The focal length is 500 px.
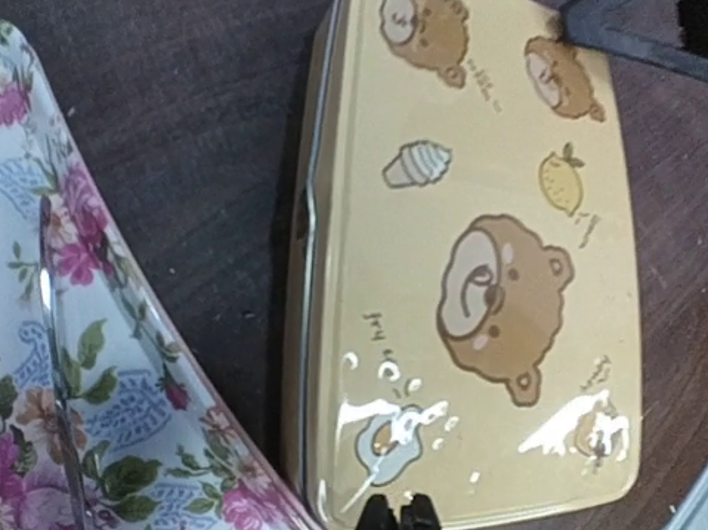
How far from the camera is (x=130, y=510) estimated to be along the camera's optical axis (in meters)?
0.14

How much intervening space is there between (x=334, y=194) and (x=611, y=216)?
0.10 metres

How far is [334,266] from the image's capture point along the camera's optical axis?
0.13 m

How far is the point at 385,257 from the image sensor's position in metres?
0.13

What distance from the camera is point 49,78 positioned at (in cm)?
15.5

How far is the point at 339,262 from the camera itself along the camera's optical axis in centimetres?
12.7

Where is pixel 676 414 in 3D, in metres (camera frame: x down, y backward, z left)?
(0.085, -0.230, -0.179)

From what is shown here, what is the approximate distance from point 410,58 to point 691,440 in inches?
10.24

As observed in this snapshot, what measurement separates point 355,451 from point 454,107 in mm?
106

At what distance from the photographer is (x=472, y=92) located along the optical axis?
0.15 m

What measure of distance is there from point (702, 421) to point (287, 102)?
0.29 meters

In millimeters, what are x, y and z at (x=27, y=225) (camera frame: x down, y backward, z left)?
(-13, -140, 108)

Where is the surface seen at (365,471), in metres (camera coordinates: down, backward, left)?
(0.053, -0.120, -0.002)

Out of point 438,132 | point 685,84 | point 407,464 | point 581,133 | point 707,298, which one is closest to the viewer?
point 407,464

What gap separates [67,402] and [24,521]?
0.146 ft

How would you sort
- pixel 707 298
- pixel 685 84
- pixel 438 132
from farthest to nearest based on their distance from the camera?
pixel 685 84 > pixel 707 298 > pixel 438 132

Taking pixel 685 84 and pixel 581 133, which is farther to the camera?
pixel 685 84

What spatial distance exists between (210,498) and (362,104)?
0.13 meters

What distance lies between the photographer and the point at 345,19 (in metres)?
0.14

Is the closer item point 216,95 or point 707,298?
point 216,95

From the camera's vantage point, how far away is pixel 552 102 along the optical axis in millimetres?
164

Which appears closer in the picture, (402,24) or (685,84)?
(402,24)

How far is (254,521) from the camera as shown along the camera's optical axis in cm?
14.8
